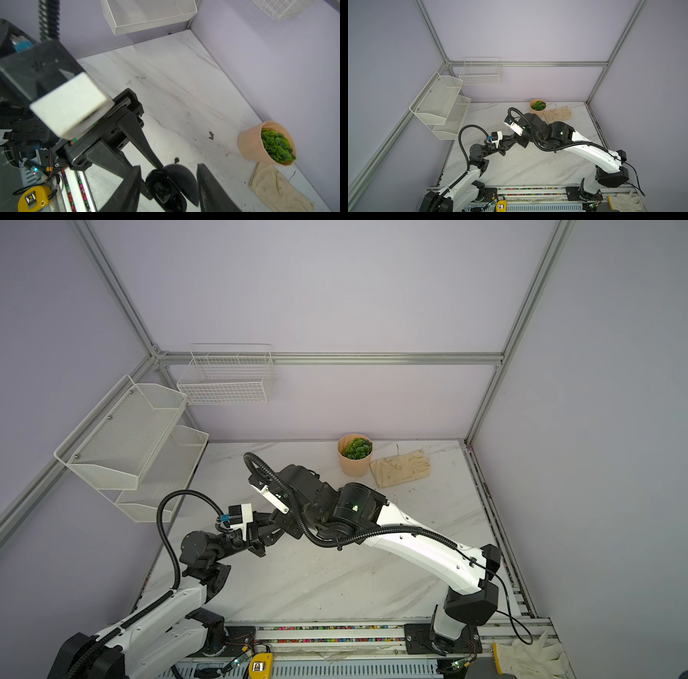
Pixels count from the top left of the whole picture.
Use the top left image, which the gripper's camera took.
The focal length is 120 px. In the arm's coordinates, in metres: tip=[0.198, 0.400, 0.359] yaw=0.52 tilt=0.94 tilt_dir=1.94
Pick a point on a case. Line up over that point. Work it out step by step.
Case: pixel (165, 189)
Spot straight below the gripper: (161, 169)
Error right in the picture: about 0.004 m
Error up in the picture: about -0.015 m
Picture right, in the arm's axes = (cos(yaw), sin(yaw)) = (cos(0.52), sin(0.52)) = (0.868, 0.497)
Picture up, in the arm's axes = (-sin(yaw), cos(yaw)) = (-0.497, 0.868)
Move = error right * picture right + error up * picture up = 0.004 * (0.868, 0.497) + (-0.015) * (-0.497, 0.868) = (0.011, -0.011) m
New position = tip + move = (0.198, 0.400) + (0.011, -0.011) = (0.209, 0.389) m
Length of the move = sqrt(0.011^2 + (-0.011)^2) = 0.016 m
Lined up to begin with (within 0.02 m)? 0.016 < 0.02, so yes
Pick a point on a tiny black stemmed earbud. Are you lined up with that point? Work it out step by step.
Tiny black stemmed earbud: pixel (176, 159)
Spot straight below the gripper: (161, 169)
Error right in the picture: about 0.105 m
Error up in the picture: about 0.018 m
Picture right, in the arm's axes = (cos(yaw), sin(yaw)) = (cos(0.52), sin(0.52)) = (0.868, 0.497)
Picture up, in the arm's axes = (-sin(yaw), cos(yaw)) = (-0.497, 0.868)
Move = error right * picture right + error up * picture up = 0.105 * (0.868, 0.497) + 0.018 * (-0.497, 0.868) = (0.082, 0.068) m
New position = tip + move = (0.198, 0.400) + (0.082, 0.068) = (0.280, 0.468) m
Length of the move = sqrt(0.082^2 + 0.068^2) = 0.107 m
Lined up (within 0.02 m)? 0.107 >= 0.02, so no
